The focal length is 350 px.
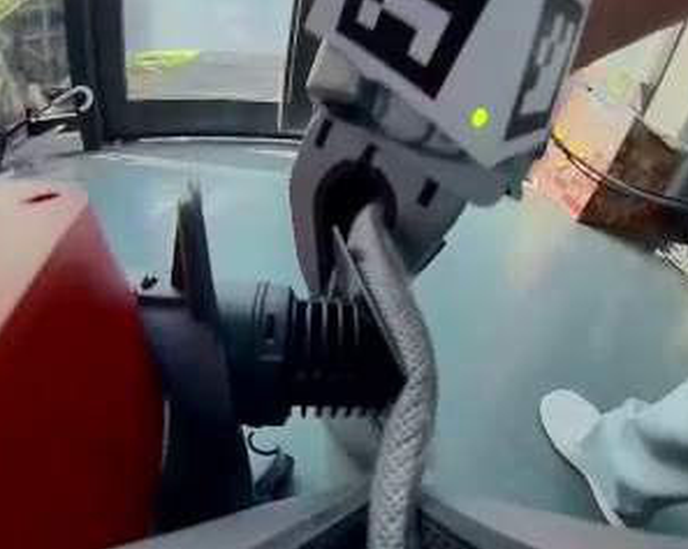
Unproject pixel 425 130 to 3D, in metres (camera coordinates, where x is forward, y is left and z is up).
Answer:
(0.132, -0.031, 0.057)

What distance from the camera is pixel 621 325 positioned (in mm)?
645

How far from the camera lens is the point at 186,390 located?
9.7cm

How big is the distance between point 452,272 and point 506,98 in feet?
2.08

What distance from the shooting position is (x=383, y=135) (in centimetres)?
14.8

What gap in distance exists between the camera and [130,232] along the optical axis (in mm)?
697

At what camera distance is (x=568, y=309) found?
657 millimetres

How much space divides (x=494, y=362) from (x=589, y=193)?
0.85 meters

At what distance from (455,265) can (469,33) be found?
660 millimetres

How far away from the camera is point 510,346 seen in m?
0.55

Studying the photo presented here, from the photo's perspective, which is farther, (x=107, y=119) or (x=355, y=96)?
(x=107, y=119)

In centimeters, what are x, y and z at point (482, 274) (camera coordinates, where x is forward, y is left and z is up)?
(70.0, -29.1, 0.4)

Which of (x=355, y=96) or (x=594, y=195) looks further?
(x=594, y=195)

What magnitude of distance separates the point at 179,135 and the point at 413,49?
118.2cm

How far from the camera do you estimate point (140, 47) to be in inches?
35.86

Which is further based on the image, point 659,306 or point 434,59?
point 659,306

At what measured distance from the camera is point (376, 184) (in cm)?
17.6
